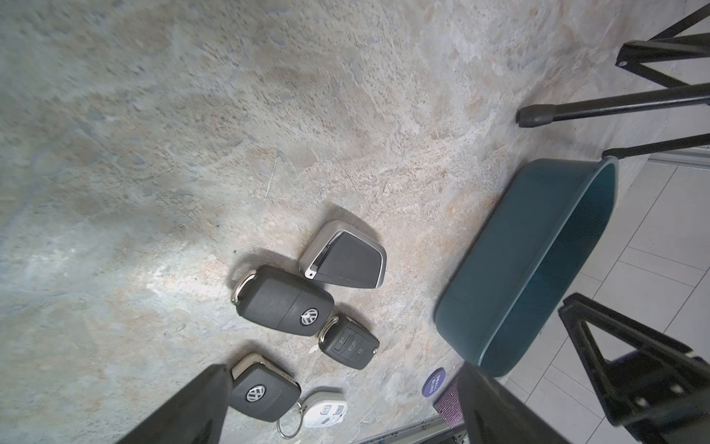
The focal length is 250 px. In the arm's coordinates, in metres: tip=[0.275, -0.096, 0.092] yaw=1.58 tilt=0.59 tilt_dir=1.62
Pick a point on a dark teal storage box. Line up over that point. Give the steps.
Dark teal storage box: at (545, 225)
Going straight down, the gripper lands at: (282, 281)
Error right in the picture: about 0.231 m
Error up in the picture: about -0.007 m (measured in the arm's xy plane; from this camera angle, the point appears above the landing spot)
Picture right, in the arm's axes = (cos(yaw), sin(yaw)) = (cos(1.58), sin(1.58)) = (-0.009, 1.000)
Picture up, in the arm's axes = (-sin(yaw), cos(yaw)) = (-1.000, -0.009)
Move = error right * picture right + error up * picture up = 0.231 * (-0.009, 1.000) + (-0.007) * (-1.000, -0.009) = (0.005, 0.231) m
Goal = tip + move = (0.275, -0.096) + (0.005, 0.231) = (0.280, 0.135) m
Distance to move = sqrt(0.005^2 + 0.231^2) = 0.231 m
Already lined up (within 0.02 m)? 0.231 >= 0.02, so no
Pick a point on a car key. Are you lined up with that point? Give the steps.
Car key: at (277, 299)
Going straight down, the gripper lands at: (282, 281)
Error right in the picture: about -0.005 m
Error up in the picture: about -0.010 m
Picture right, in the arm's axes = (cos(yaw), sin(yaw)) = (cos(1.58), sin(1.58)) = (-0.009, 1.000)
Picture up, in the arm's axes = (-sin(yaw), cos(yaw)) = (-1.000, -0.009)
Move = error right * picture right + error up * picture up = -0.005 * (-0.009, 1.000) + (-0.010) * (-1.000, -0.009) = (0.010, -0.005) m
Goal = tip + move = (0.275, -0.096) + (0.010, -0.005) = (0.285, -0.101) m
Distance to move = sqrt(0.010^2 + (-0.005)^2) = 0.011 m
Lined up (within 0.02 m)? 0.011 < 0.02, so yes
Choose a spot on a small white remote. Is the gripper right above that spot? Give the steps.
Small white remote: at (324, 406)
Going straight down, the gripper lands at: (282, 281)
Error right in the picture: about 0.024 m
Error up in the picture: about -0.139 m
Picture right, in the arm's axes = (cos(yaw), sin(yaw)) = (cos(1.58), sin(1.58)) = (-0.009, 1.000)
Picture up, in the arm's axes = (-sin(yaw), cos(yaw)) = (-1.000, -0.009)
Move = error right * picture right + error up * picture up = 0.024 * (-0.009, 1.000) + (-0.139) * (-1.000, -0.009) = (0.139, 0.025) m
Goal = tip + move = (0.275, -0.096) + (0.139, 0.025) = (0.414, -0.071) m
Distance to move = sqrt(0.139^2 + 0.025^2) = 0.141 m
Lined up (within 0.02 m)? 0.141 >= 0.02, so no
